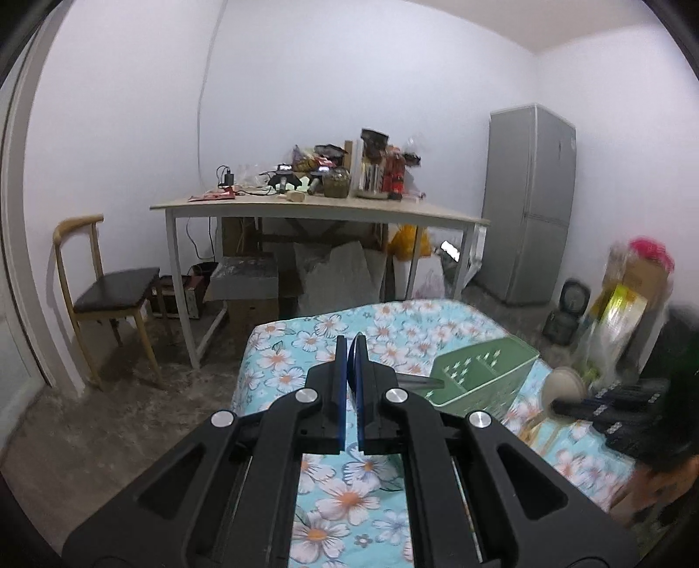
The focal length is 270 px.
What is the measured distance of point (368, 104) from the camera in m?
1.82

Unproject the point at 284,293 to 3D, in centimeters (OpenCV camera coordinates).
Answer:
(-29.9, 6.7, 116.9)

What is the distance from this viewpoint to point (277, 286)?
42.34 inches

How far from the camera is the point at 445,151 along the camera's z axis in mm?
2036

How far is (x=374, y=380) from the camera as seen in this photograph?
9.0 centimetres

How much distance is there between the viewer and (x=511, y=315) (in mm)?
1787

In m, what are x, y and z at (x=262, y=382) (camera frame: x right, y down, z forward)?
(-0.141, 0.165, 0.389)

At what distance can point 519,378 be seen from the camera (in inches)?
10.73

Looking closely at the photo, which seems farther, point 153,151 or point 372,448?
point 153,151

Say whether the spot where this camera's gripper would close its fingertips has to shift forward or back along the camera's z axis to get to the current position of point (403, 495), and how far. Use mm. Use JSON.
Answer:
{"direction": "forward", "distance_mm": 98}

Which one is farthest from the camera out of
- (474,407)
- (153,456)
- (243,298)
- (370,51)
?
(370,51)

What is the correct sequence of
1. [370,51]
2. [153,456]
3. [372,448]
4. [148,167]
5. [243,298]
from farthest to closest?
[370,51]
[148,167]
[243,298]
[153,456]
[372,448]

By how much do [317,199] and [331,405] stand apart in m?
0.97

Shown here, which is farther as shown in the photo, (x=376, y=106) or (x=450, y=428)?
(x=376, y=106)

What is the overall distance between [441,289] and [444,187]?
101.2 centimetres

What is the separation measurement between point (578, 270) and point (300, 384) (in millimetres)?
2445

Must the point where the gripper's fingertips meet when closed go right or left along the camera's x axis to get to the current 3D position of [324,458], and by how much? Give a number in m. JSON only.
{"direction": "left", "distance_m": 0.033}

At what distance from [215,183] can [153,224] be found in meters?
0.74

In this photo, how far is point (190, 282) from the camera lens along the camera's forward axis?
1.41 meters

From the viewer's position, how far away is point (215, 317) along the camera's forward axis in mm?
1449

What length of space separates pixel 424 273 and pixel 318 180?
0.93 m

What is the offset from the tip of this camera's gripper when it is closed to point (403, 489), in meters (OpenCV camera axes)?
(0.060, 0.211, 0.107)

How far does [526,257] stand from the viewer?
1.79m

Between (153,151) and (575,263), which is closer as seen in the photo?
(153,151)

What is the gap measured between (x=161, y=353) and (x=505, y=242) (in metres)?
2.47

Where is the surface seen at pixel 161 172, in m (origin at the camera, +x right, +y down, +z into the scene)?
(-1.268, -0.706, 1.357)

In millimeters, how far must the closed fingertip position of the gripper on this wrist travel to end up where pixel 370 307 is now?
492
